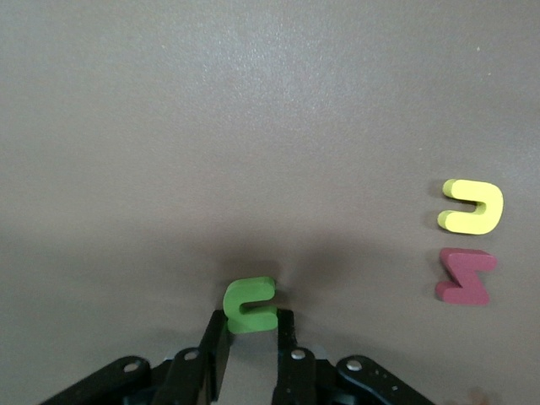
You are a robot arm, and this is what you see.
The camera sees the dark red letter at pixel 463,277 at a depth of 15 cm.
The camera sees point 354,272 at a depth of 15 cm.
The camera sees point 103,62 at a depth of 14 cm.
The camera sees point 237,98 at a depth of 14 cm.
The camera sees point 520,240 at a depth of 15 cm.
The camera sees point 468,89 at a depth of 14 cm.
